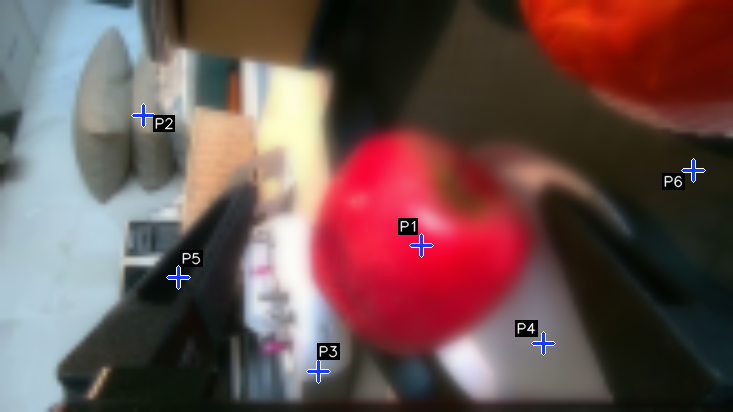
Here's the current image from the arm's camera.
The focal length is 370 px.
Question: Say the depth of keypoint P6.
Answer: 10 centimeters or so.

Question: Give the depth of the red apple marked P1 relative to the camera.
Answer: 10 centimeters or so.

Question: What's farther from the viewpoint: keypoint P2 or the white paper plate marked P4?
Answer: That would be keypoint P2.

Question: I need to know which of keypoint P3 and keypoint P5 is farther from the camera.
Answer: It would be keypoint P3.

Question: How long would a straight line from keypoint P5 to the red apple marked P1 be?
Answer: approx 6 centimeters

